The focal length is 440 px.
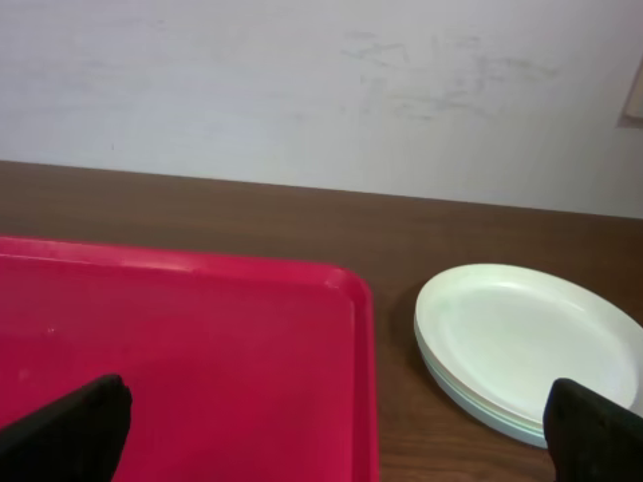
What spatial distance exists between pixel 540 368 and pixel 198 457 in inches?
9.93

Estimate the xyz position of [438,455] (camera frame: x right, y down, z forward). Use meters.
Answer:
(0.073, 0.134, 0.267)

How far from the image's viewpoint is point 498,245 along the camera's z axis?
1.651 feet

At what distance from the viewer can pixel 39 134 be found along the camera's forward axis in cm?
61.7

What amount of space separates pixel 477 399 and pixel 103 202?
1.564ft

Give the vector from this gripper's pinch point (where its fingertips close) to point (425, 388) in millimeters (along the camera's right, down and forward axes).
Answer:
(73, 73, 218)

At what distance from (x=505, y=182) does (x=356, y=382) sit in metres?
0.408

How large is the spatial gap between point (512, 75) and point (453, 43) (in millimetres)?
84

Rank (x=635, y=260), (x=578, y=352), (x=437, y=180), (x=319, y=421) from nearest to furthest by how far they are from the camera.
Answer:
1. (x=319, y=421)
2. (x=578, y=352)
3. (x=635, y=260)
4. (x=437, y=180)

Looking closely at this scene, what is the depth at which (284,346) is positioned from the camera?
1.122ft

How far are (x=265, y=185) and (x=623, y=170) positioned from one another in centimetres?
48.8

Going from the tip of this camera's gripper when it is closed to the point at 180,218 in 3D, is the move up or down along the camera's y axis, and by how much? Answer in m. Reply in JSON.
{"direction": "up", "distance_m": 0.061}

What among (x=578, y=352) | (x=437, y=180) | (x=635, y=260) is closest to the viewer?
(x=578, y=352)

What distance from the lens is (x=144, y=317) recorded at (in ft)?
1.185

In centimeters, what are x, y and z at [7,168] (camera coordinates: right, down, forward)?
(-44.1, -10.3, 61.9)

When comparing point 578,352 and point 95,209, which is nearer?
point 578,352

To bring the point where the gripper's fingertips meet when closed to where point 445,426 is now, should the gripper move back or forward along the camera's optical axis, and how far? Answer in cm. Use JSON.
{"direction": "forward", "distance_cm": 19.2}

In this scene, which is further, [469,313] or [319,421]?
[469,313]

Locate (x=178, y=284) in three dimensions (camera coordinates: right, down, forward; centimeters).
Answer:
(-13.0, 4.0, 40.2)

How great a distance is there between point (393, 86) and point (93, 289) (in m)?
0.408

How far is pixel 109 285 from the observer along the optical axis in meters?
0.394

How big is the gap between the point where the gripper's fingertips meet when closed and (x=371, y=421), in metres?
0.186

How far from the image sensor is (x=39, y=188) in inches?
22.38

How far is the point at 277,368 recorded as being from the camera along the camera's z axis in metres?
0.321

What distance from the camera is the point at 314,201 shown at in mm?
581

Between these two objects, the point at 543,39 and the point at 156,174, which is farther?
the point at 156,174

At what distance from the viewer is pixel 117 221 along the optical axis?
0.502 meters
